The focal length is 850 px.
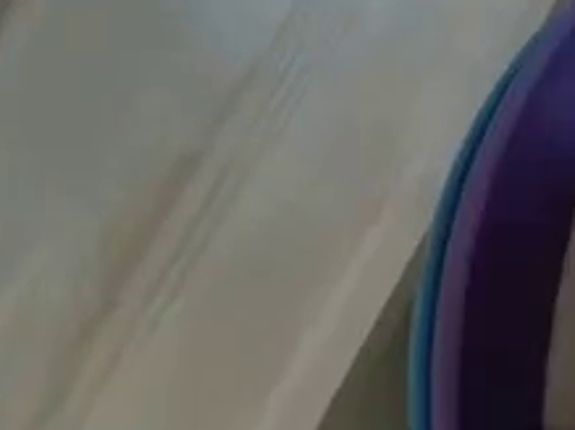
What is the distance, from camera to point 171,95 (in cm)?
32.1

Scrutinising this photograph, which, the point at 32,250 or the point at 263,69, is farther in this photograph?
the point at 263,69

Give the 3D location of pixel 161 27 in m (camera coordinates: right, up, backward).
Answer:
(-0.040, 0.064, -0.323)

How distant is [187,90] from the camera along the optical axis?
323mm

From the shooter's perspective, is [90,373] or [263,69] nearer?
[90,373]

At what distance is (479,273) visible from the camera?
13.8 centimetres

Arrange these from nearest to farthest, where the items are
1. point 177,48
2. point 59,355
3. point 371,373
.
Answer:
1. point 371,373
2. point 59,355
3. point 177,48

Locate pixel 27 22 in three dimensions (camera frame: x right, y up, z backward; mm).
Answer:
(-80, 60, -310)

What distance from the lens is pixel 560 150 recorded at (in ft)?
0.481

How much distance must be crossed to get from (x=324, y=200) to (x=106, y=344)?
9.3 centimetres

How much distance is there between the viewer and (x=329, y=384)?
1.057 feet

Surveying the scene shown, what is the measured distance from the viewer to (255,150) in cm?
32.7

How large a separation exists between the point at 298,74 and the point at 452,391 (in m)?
0.218

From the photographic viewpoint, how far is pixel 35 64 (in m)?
0.309

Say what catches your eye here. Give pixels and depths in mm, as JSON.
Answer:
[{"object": "purple plate", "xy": [526, 211], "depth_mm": 142}]

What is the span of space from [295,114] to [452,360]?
0.684ft

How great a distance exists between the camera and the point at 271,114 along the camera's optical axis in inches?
13.02

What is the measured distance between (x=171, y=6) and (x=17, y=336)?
124mm
